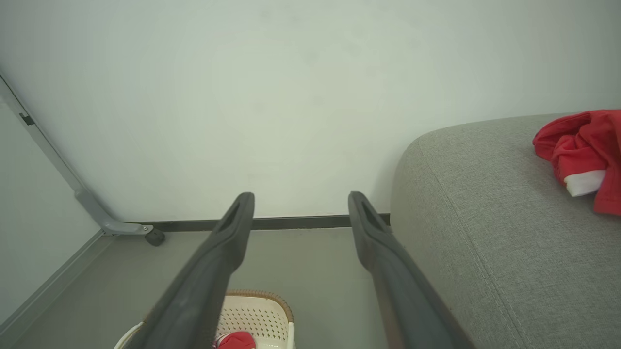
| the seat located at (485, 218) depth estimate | 25.5 cm |
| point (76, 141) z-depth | 67.7 cm |
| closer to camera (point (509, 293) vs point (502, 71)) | point (509, 293) |
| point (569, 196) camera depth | 23.1 cm |
